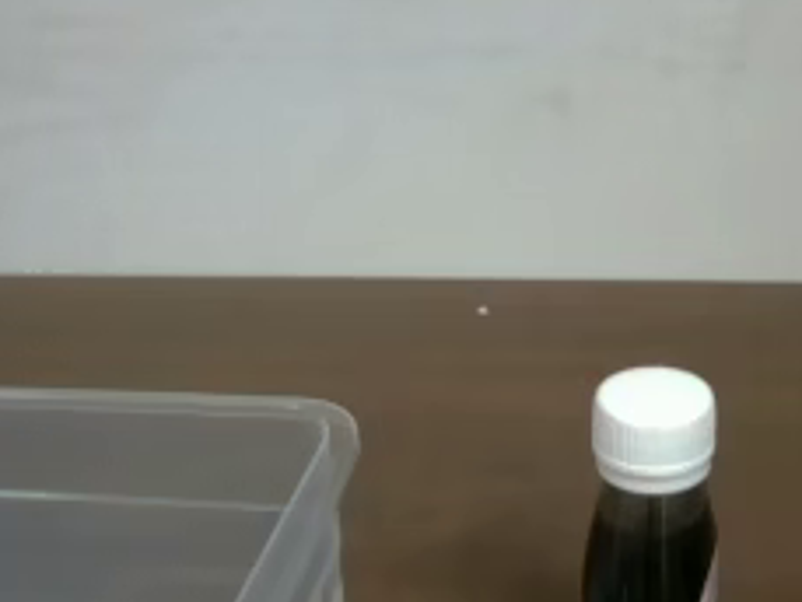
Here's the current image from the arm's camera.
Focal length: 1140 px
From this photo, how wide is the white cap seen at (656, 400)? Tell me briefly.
Roughly 2.8 centimetres.

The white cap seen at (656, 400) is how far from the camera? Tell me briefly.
Its depth is about 27.7 centimetres.

